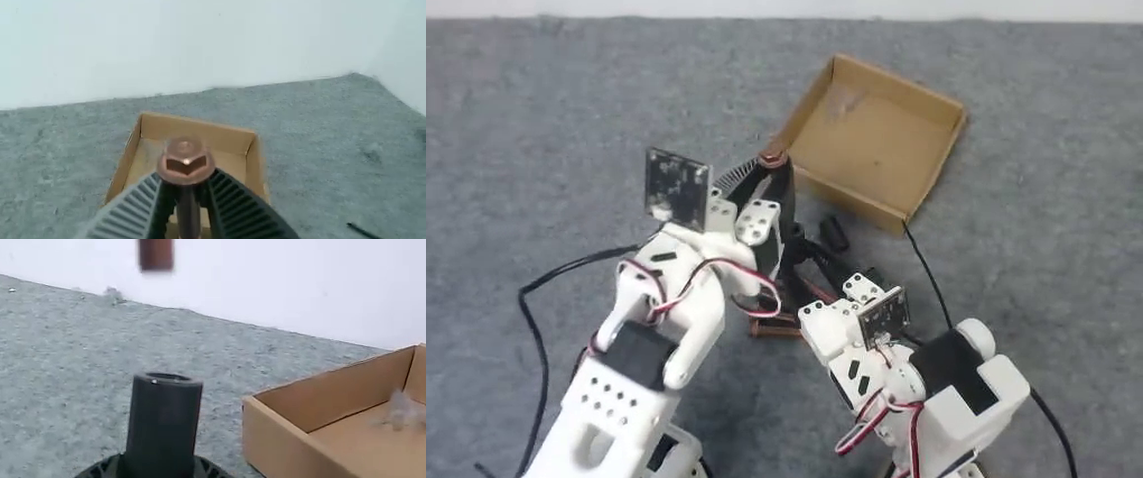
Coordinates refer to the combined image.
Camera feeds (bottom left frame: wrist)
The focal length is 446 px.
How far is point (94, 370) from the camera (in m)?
0.40
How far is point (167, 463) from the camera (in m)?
0.12
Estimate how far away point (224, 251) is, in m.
0.50
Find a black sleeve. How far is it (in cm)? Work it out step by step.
Location: (162, 435)
Opposite edges: (128, 440), (194, 448)
Apparent size = sqrt((194 - 128)**2 + (448 - 440)**2) = 66 px
Real size ~ 1.9 cm
Depth = focal length * real size / apparent size = 446 * 1.9 / 66 = 12.8 cm
